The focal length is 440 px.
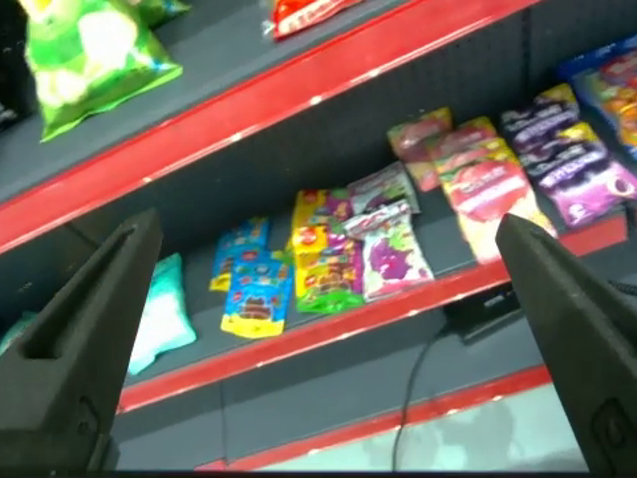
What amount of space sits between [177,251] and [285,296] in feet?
0.951

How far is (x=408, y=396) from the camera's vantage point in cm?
93.9

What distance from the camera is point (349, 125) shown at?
76.8 cm

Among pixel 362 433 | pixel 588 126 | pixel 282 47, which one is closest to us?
pixel 282 47

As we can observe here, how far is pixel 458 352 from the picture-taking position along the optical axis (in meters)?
0.956

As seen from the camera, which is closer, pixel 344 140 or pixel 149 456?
pixel 344 140

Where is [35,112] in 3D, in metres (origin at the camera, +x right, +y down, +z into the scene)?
(-0.336, -0.150, 0.509)

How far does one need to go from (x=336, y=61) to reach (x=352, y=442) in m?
0.897

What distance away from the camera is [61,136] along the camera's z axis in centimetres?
44.3

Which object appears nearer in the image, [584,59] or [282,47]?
[282,47]

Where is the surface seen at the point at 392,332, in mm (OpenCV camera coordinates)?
(170, 218, 1024)

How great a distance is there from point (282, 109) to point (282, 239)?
44.6 centimetres

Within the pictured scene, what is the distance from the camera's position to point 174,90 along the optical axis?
398 millimetres

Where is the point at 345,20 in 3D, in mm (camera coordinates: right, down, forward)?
(21, -172, 351)

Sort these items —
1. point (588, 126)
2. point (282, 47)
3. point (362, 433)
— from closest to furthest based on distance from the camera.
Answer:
point (282, 47), point (588, 126), point (362, 433)

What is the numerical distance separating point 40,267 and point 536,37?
38.64 inches

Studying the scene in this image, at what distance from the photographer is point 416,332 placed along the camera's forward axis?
39.59 inches

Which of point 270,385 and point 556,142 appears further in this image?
point 270,385

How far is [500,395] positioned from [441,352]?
0.473 feet

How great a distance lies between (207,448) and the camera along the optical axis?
1.025 meters

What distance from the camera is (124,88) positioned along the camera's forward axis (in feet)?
1.394

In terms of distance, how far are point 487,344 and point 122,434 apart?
928 mm

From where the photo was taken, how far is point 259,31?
1.327 feet
